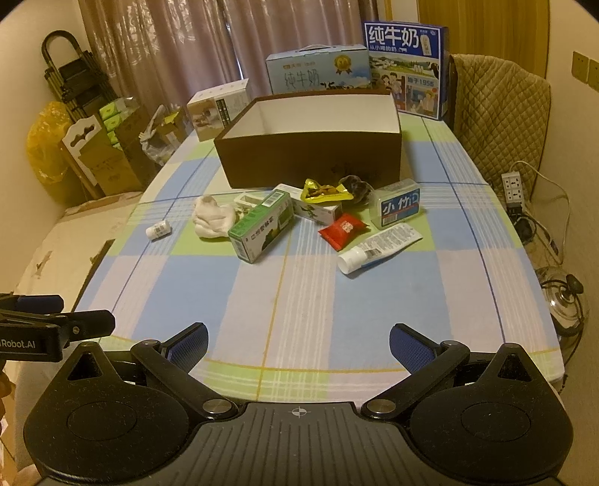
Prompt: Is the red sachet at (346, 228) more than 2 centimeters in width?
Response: yes

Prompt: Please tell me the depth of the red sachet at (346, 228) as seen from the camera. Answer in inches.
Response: The z-distance from the camera to the red sachet at (346, 228) is 16.2 inches.

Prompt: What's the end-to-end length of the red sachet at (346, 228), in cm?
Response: The estimated length of the red sachet at (346, 228) is 5.9 centimeters.

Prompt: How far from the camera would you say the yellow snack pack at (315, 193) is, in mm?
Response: The yellow snack pack at (315, 193) appears at a camera distance of 440 millimeters.

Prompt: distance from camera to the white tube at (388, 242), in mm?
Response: The white tube at (388, 242) is at a depth of 393 millimeters.

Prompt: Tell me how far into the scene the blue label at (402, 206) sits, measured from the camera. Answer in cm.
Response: Seen from the camera, the blue label at (402, 206) lies at a depth of 40.9 centimeters.

